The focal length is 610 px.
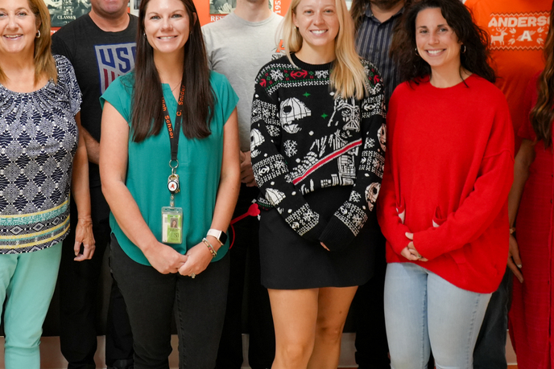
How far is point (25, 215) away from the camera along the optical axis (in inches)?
83.6

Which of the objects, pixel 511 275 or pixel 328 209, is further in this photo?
pixel 511 275

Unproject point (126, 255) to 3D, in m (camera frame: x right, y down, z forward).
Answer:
(-0.55, 0.26, 2.19)

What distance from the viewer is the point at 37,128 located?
2.10 metres

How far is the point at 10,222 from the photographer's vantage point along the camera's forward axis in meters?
2.10

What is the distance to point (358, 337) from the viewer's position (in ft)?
10.0

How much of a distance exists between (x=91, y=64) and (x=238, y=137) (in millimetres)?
776

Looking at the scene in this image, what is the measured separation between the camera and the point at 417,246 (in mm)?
2205

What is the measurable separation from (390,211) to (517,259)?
64 centimetres

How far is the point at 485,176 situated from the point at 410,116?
330 millimetres

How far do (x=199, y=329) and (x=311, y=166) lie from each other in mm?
718

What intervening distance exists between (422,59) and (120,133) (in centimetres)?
115

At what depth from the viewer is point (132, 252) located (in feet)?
7.10

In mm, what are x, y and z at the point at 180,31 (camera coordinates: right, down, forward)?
(-341, -542, 2111)

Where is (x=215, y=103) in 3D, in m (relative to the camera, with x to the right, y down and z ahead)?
(-0.23, -0.30, 2.20)

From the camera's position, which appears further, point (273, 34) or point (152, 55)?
point (273, 34)

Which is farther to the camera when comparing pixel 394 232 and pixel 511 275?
pixel 511 275

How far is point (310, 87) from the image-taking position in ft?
7.13

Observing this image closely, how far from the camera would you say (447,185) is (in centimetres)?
221

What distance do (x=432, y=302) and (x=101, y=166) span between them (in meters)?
1.30

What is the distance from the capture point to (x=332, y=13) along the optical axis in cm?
218
